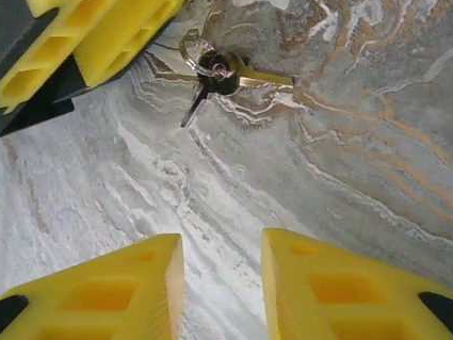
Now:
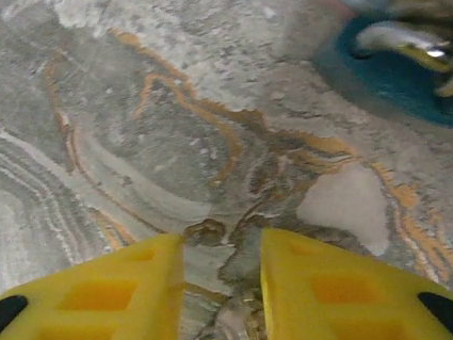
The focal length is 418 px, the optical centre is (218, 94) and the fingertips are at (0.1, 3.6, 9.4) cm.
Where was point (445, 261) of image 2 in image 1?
out of view
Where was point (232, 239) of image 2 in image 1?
[203, 36]
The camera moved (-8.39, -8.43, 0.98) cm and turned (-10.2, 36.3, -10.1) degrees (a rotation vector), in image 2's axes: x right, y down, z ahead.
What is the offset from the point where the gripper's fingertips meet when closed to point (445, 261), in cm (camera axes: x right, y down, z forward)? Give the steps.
Same point in image 1: out of view, so can't triangulate
Depth: about 9.2 cm
Right of the camera = (x - centre x) * depth / focal length = (445 - 218) * 9.2 / 418 = 5.0 cm
Down from the camera = (y - centre y) * depth / focal length = (261 - 94) * 9.2 / 418 = 3.7 cm
Offset = (right, down, depth) - fingertips = (5.0, 3.7, 9.2) - (0.1, 3.6, 9.4) = (4.9, 0.1, -0.2) cm
Between the fingers? maybe
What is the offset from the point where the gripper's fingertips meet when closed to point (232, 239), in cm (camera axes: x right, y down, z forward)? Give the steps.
Same point in image 1: (203, 36)
Lens distortion: small
With the camera's turn undone = (203, 36) rotated by (10.2, -36.3, 10.1) degrees = (-97, -104)
Disparity in y = -104 - 239 = -343 px
Pixels from centre = -104 - 94 = -198 px
Depth = (focal length * move down - pixels from centre * move ahead) / disparity = (418 * (-8.43) - (-198) * 0.98) / (-343) = (-3523.74 - (-194.04)) / (-343) = -3329.7 / (-343) = 9.7 cm
Right of the camera = (x - centre x) * depth / focal length = (232 - 218) * 9.7 / 418 = 0.3 cm
Down from the camera = (y - centre y) * depth / focal length = (239 - 94) * 9.7 / 418 = 3.4 cm
Offset = (right, down, depth) - fingertips = (0.3, 3.4, 9.7) - (0.1, 3.6, 9.4) = (0.2, -0.2, 0.3) cm
Between the fingers? yes
